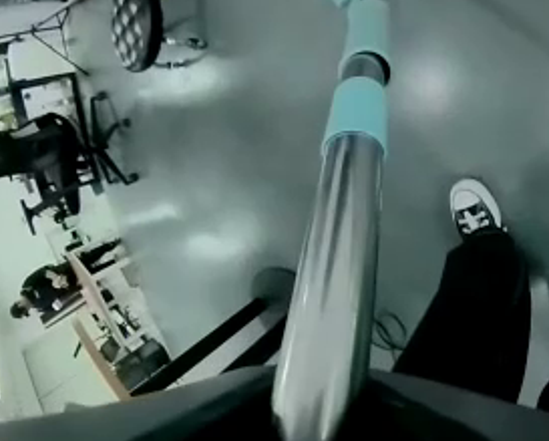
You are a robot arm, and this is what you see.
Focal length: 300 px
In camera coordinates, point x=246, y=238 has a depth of 132 centimeters.
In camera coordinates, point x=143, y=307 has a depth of 354 centimeters.
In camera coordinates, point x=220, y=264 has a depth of 159 centimeters.
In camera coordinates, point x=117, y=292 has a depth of 367 centimeters.
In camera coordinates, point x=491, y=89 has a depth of 50 centimeters.
